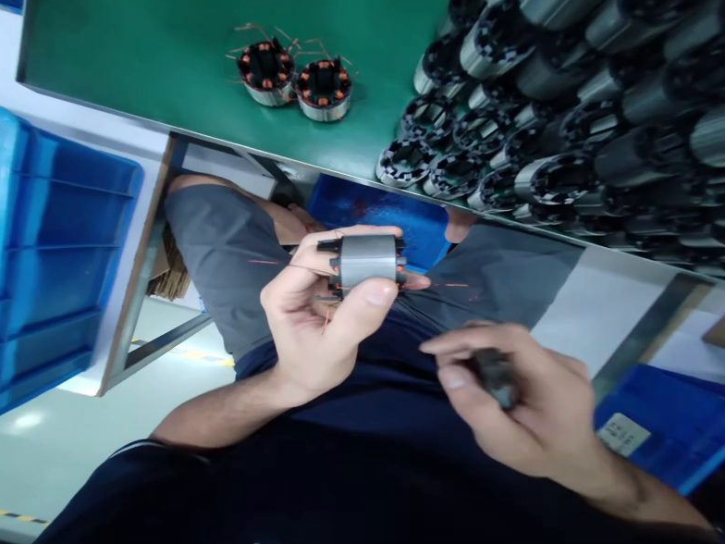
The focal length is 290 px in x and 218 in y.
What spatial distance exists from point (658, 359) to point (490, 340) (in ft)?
1.79

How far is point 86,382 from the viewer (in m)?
0.45

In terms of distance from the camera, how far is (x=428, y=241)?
1.10 meters

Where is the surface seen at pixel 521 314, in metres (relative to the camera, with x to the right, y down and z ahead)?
(0.215, 0.078, 0.419)

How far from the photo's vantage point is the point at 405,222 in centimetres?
109.2

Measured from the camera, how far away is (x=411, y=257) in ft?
3.60

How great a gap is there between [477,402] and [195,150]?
1.08 metres

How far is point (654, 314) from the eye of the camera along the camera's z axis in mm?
534

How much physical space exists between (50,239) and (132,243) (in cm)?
10.5

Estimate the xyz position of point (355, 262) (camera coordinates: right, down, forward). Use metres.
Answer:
(-0.004, -0.006, 0.140)

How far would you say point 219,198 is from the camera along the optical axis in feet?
1.31

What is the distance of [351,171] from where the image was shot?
31.6 centimetres

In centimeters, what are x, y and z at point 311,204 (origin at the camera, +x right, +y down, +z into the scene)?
(-15.8, -27.2, 89.0)

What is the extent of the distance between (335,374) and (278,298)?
6.9 cm

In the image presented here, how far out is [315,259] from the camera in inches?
6.04

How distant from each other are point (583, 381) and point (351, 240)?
158 mm

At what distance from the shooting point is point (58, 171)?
279mm
